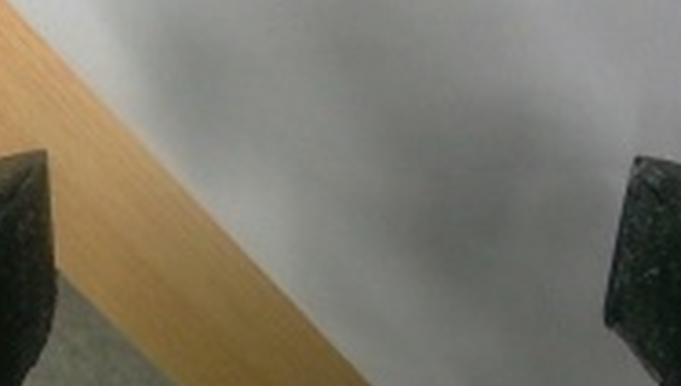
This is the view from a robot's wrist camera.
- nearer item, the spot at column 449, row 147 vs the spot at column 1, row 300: spot at column 1, row 300
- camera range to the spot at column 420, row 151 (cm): 13
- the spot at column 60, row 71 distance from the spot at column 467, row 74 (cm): 7
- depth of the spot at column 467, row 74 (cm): 12
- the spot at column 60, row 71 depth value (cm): 13
